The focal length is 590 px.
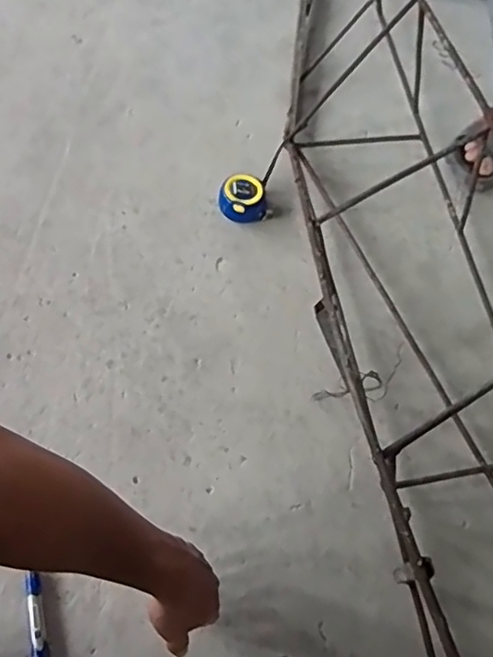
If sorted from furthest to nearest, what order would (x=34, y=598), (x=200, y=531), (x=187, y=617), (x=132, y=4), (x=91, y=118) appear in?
(x=132, y=4) > (x=91, y=118) > (x=200, y=531) > (x=34, y=598) > (x=187, y=617)

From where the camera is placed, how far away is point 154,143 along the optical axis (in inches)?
38.22

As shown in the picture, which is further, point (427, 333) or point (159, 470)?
point (427, 333)

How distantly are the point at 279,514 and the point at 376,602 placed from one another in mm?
145

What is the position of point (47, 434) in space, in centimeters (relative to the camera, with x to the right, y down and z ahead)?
(-24.7, 13.2, 71.0)

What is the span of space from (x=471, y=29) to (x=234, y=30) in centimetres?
45.6

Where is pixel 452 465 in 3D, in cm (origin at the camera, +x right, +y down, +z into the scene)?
(26.2, 17.6, 75.4)

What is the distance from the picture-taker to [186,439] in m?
0.733

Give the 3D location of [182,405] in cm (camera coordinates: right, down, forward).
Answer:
(-8.4, 10.1, 75.3)

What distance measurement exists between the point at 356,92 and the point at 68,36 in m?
0.526

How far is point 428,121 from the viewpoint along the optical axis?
1079mm

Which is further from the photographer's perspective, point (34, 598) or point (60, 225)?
point (60, 225)

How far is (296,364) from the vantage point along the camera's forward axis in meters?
0.799

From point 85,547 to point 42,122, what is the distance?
0.793 m

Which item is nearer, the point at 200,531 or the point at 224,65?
the point at 200,531

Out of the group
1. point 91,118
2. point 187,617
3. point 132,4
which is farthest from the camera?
point 132,4

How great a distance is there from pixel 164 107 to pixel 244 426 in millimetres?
575

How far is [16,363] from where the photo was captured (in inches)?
29.80

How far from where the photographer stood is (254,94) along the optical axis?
1040mm

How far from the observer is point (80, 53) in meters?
1.050

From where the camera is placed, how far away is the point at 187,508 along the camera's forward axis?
27.14 inches

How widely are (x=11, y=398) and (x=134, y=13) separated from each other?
77.1cm

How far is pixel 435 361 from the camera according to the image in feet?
2.714
